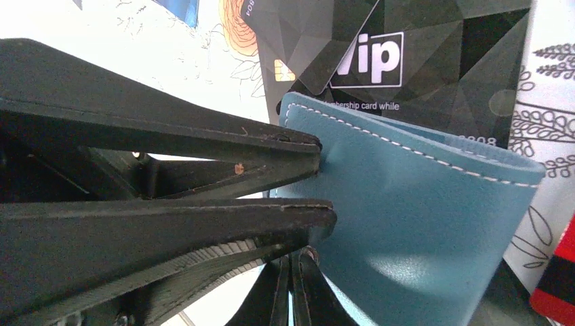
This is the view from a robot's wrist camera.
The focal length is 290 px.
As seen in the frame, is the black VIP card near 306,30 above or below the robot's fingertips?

Above.

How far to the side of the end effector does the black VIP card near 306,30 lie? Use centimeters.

0.3 cm to the right.

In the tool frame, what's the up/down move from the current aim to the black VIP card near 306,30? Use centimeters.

7.1 cm up.

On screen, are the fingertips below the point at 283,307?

No.

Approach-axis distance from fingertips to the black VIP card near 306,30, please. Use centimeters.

~4.1 cm.

